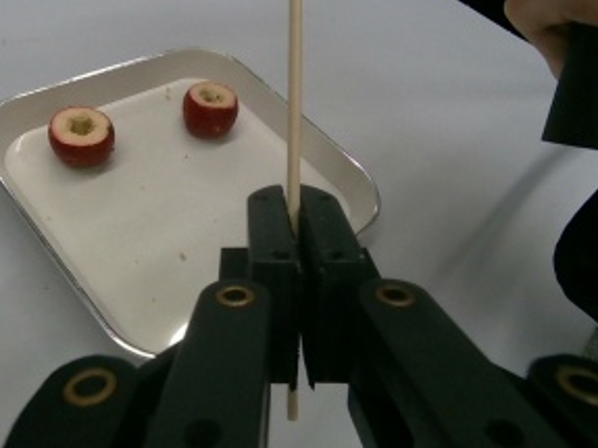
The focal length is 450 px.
Input: narrower than 1 cm, the fruit near (80,126)? Answer in JSON.
Output: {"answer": false}
Input: how far away is the fruit near (80,126) from the tray near (136,219)
[centimeters] Roughly is fine. Answer in JSON.
Output: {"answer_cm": 5}
